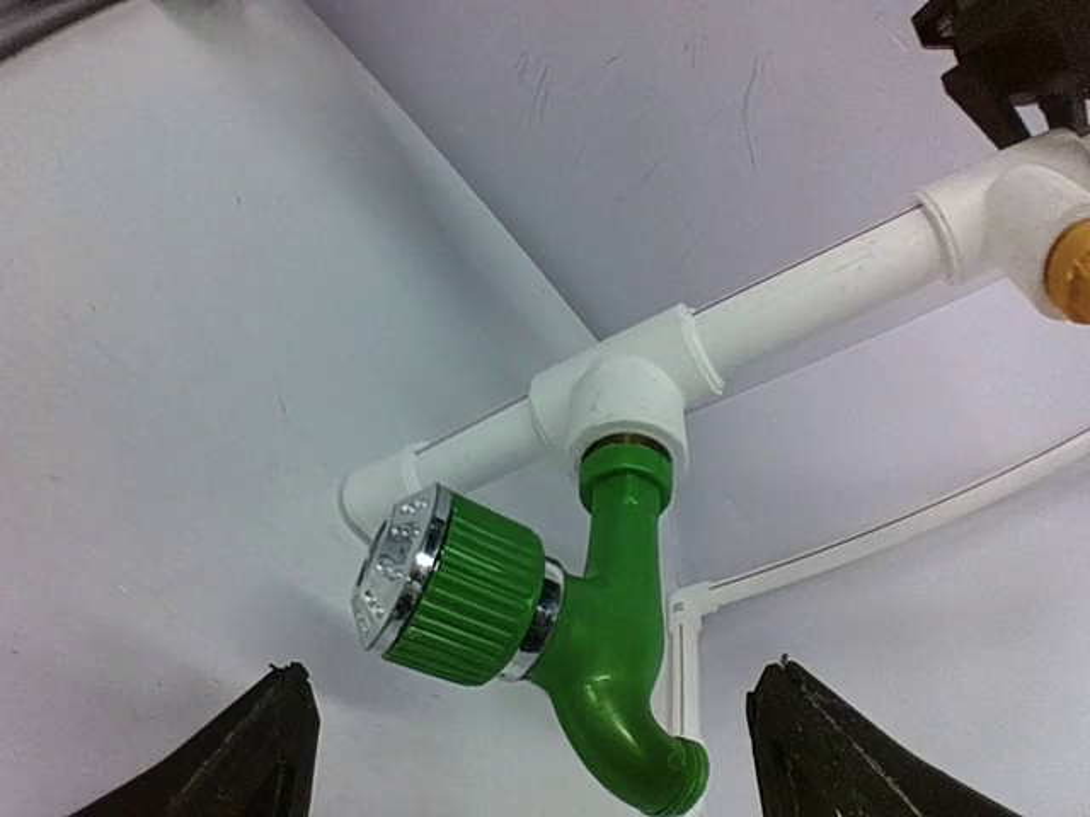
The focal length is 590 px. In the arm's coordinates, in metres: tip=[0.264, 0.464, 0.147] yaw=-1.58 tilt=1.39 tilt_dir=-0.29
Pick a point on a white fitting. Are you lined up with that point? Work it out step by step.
White fitting: at (622, 395)
Where the gripper would land if it went straight down: (175, 731)
Gap right in the image ≈ 0.028 m
Gap up in the image ≈ 0.094 m
Image right, in the arm's axes = (cos(yaw), sin(yaw)) = (cos(-1.58), sin(-1.58)) = (-0.009, -1.000)
Image up, in the arm's axes = (-sin(yaw), cos(yaw)) = (1.000, -0.009)
Move = gap right * image right + gap up * image up = 0.028 * (-0.009, -1.000) + 0.094 * (1.000, -0.009) = (0.094, -0.029) m
Goal = tip + move = (0.264, 0.464) + (0.094, -0.029) = (0.358, 0.435) m
Distance to move = sqrt(0.094^2 + (-0.029)^2) = 0.098 m
Lined up (within 0.02 m)? 0.098 >= 0.02, so no
